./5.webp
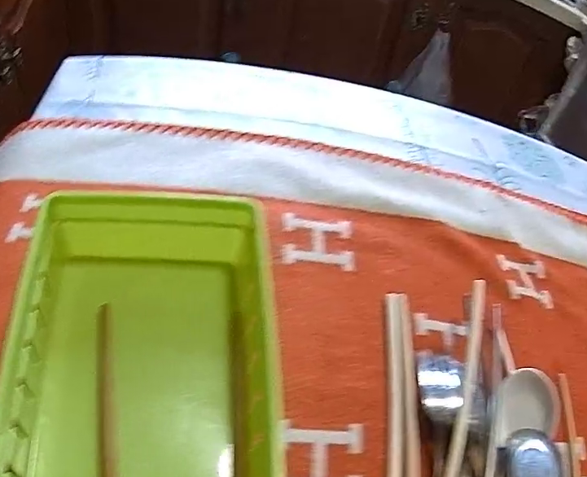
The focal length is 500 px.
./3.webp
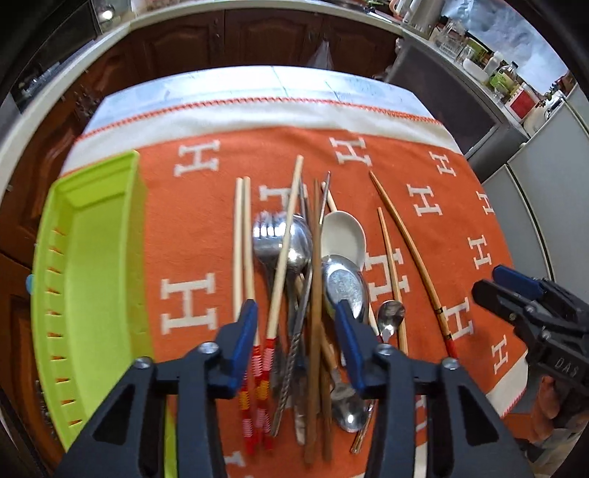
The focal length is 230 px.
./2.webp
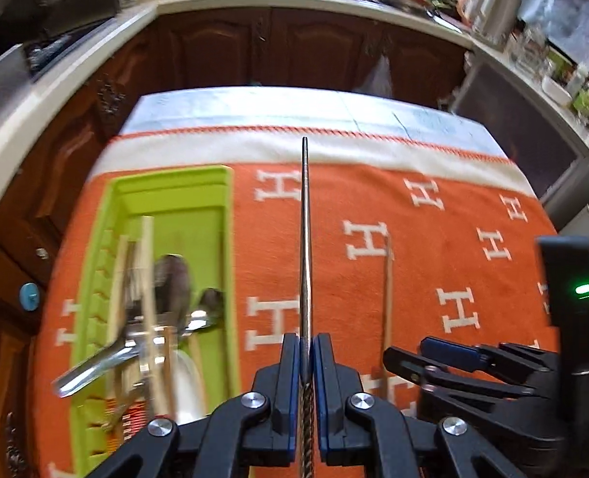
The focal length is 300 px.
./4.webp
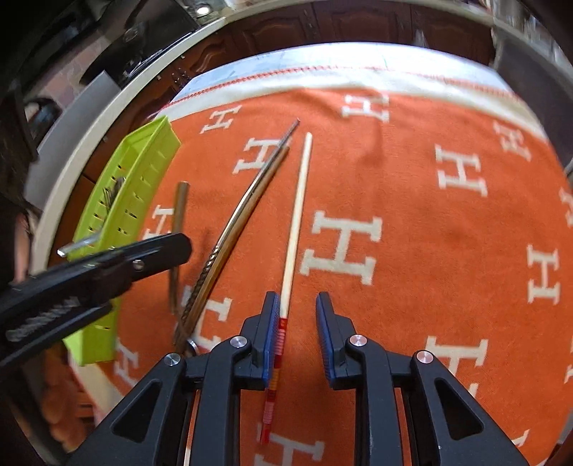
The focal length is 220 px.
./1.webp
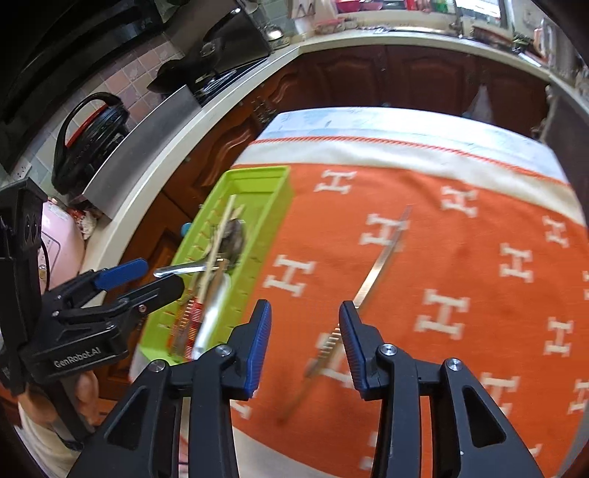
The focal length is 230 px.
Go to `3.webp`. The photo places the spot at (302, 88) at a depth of 0.296 metres.
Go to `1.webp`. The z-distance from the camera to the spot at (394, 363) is 0.068 metres.
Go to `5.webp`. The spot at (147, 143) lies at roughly 0.366 metres from the camera.
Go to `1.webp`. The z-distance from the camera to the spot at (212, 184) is 0.515 metres.
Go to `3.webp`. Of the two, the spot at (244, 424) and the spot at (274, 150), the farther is the spot at (274, 150).
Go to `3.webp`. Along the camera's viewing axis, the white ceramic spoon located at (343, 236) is 0.182 metres out.
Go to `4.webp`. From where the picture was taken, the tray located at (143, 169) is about 0.187 metres away.
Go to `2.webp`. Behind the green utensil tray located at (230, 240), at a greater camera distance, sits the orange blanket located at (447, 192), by 0.133 metres.
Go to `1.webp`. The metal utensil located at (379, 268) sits 0.230 metres from the camera.
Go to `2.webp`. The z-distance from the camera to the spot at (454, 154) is 0.405 metres.
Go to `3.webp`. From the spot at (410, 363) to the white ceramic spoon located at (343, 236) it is 0.127 metres.
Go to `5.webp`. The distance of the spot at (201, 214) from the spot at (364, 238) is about 0.123 metres.
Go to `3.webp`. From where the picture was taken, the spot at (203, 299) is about 0.164 metres away.
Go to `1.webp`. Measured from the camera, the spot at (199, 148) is 0.443 metres away.
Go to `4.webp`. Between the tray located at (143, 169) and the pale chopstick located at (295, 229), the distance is 0.187 metres.
